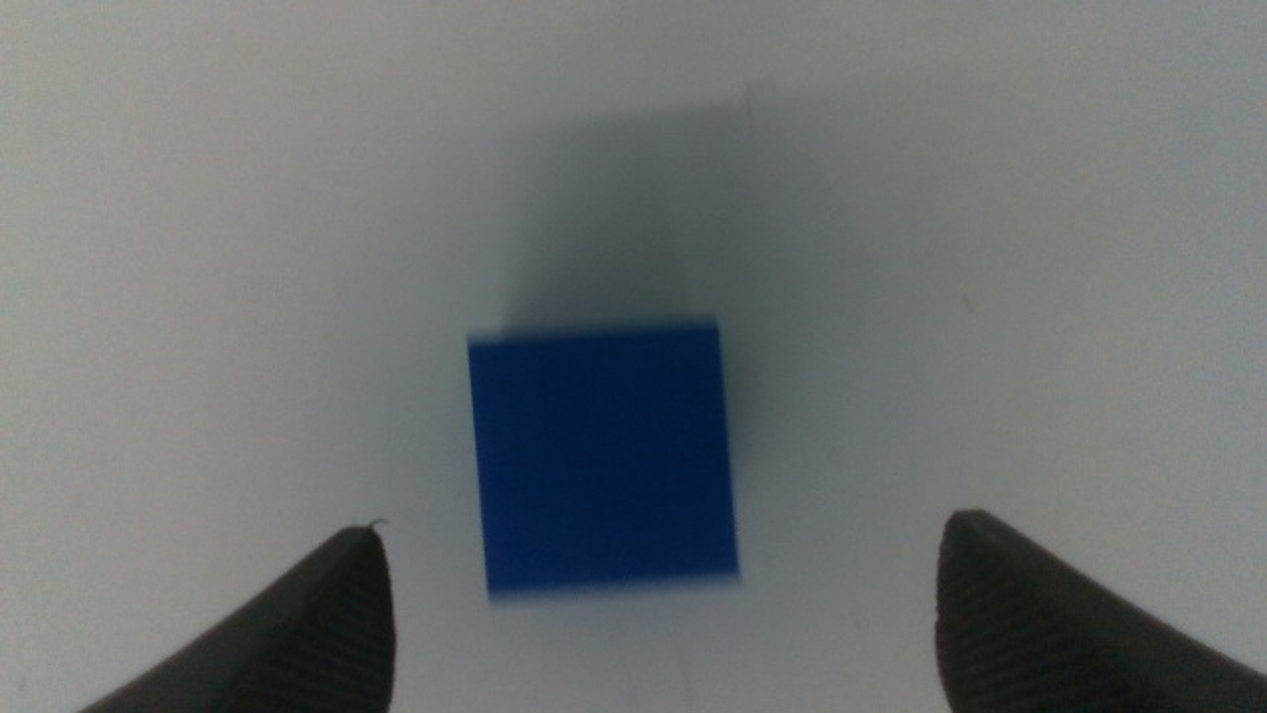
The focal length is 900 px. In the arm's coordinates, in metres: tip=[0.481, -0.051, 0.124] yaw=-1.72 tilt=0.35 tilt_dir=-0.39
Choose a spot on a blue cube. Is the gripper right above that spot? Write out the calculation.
Blue cube: pixel (602, 460)
Where the gripper would land: (628, 504)
Gap right in the image ≈ -0.005 m
Gap up in the image ≈ 0.009 m
Image right, in the arm's axes = (cos(yaw), sin(yaw)) = (cos(-1.72), sin(-1.72)) = (-0.149, -0.989)
Image up, in the arm's axes = (-sin(yaw), cos(yaw)) = (0.989, -0.149)
Move = gap right × image right + gap up × image up = -0.005 × (-0.149, -0.989) + 0.009 × (0.989, -0.149) = (0.010, 0.004) m
New position = tip + move = (0.481, -0.051) + (0.010, 0.004) = (0.491, -0.047) m
Length of the move = √(0.010² + 0.004²) = 0.011 m
Lined up (within 0.02 m)? 0.011 < 0.02, so yes
